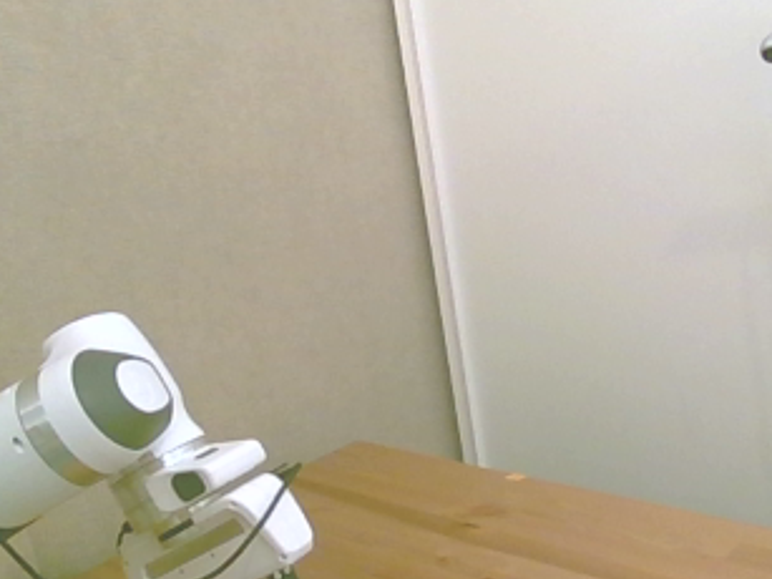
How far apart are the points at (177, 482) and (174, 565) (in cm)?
9.8
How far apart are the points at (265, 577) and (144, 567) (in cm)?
13.4
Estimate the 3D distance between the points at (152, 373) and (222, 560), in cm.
16.2
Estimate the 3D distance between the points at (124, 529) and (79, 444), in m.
0.197
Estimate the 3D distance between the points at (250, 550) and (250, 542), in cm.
0.7
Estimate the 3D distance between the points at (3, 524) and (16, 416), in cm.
8.6
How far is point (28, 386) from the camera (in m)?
0.714
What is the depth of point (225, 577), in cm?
80.9
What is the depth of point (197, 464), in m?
0.785
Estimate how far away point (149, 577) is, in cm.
85.6
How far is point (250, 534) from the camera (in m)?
0.782
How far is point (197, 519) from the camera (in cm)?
79.3
